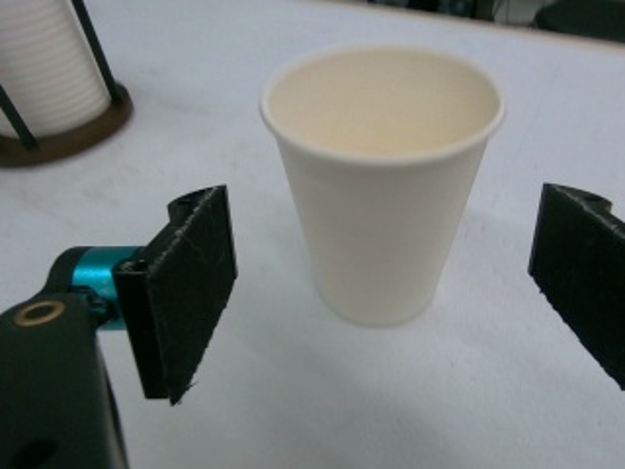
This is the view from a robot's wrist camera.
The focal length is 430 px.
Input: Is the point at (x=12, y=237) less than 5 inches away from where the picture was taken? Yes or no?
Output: no
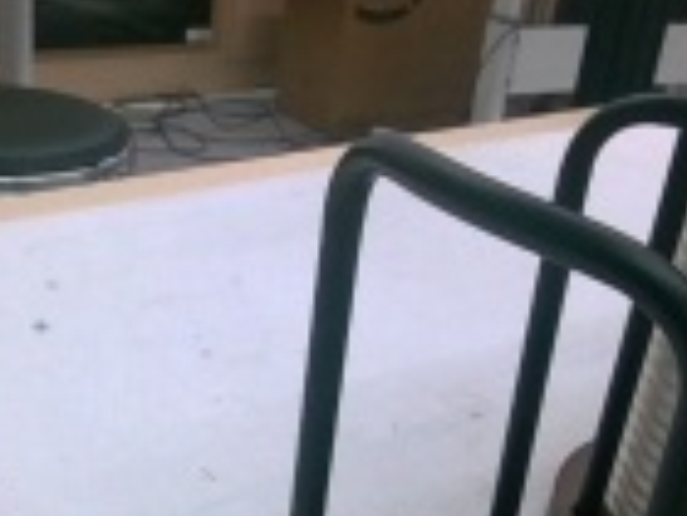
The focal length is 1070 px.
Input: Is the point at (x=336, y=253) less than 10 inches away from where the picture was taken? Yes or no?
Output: yes
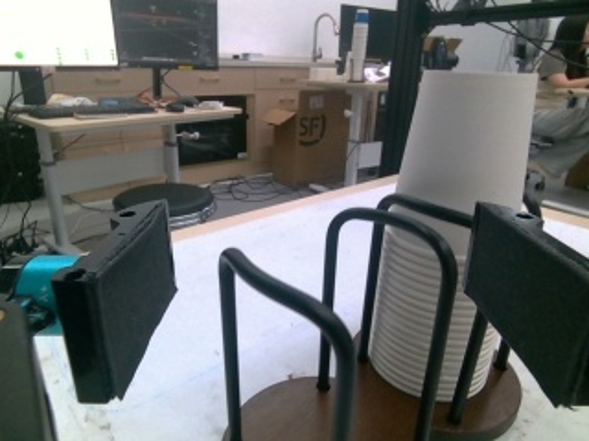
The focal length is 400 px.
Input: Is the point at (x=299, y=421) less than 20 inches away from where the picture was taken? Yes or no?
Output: yes
